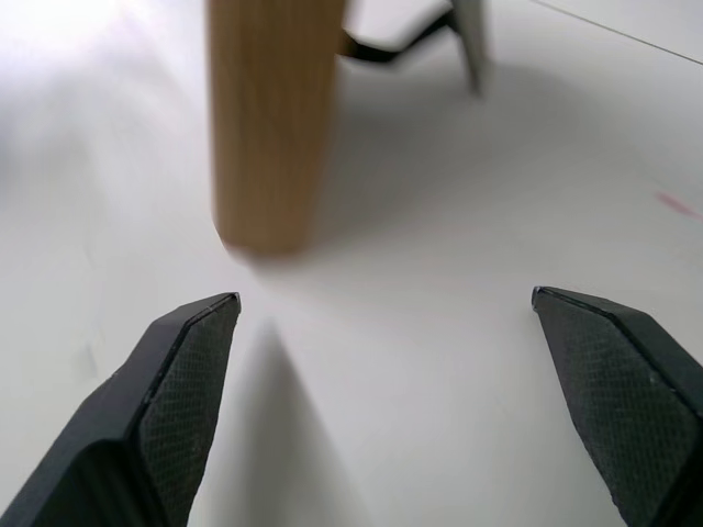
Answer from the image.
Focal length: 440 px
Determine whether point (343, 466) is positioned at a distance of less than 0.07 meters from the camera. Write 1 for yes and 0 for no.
0
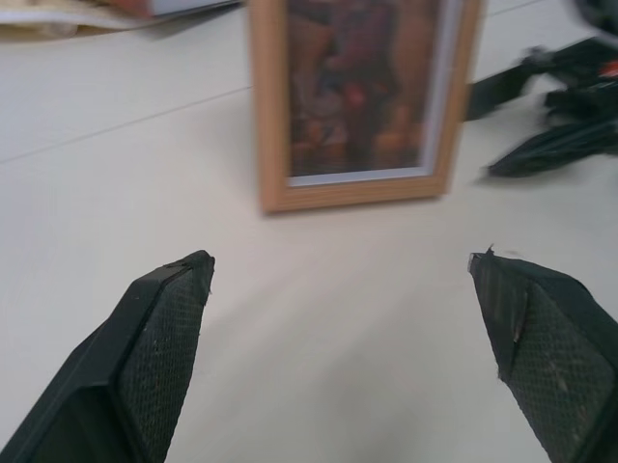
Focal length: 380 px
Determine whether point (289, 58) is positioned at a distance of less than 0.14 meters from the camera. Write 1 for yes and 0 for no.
0
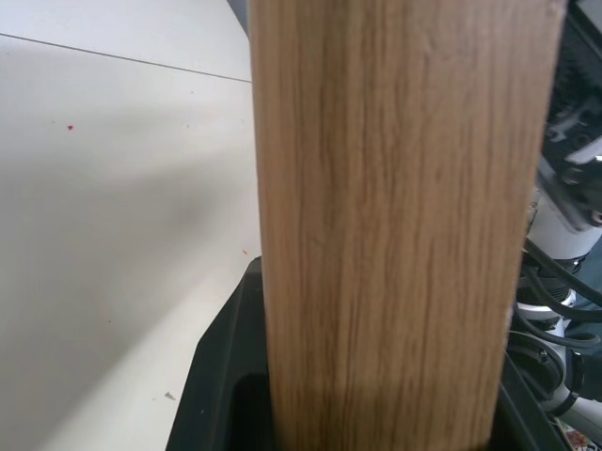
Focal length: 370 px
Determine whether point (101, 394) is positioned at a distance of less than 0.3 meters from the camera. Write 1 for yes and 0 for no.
1
